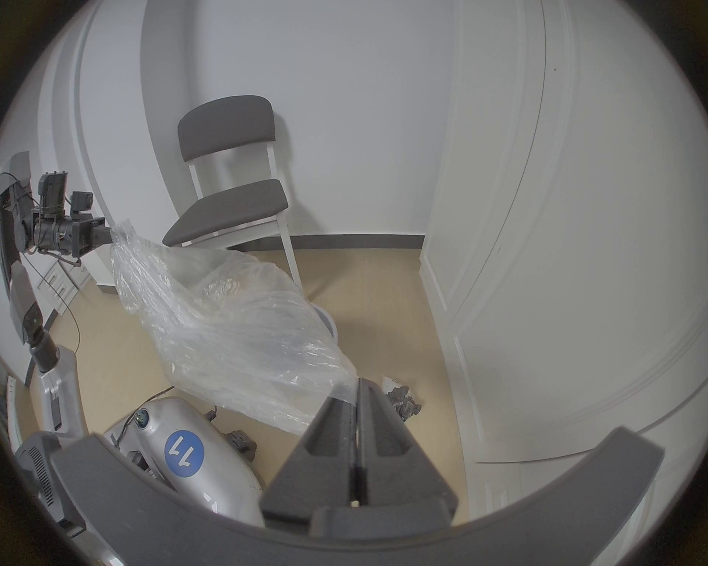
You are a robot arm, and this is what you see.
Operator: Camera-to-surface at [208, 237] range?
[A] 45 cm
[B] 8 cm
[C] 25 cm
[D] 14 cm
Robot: A
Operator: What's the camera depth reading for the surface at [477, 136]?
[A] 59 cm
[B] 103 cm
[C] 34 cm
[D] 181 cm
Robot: C
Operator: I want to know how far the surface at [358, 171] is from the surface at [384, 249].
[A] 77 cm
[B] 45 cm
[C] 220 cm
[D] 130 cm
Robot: B
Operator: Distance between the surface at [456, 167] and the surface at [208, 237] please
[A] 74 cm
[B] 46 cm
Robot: A
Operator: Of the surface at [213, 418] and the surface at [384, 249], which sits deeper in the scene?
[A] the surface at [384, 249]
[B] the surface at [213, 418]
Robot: A
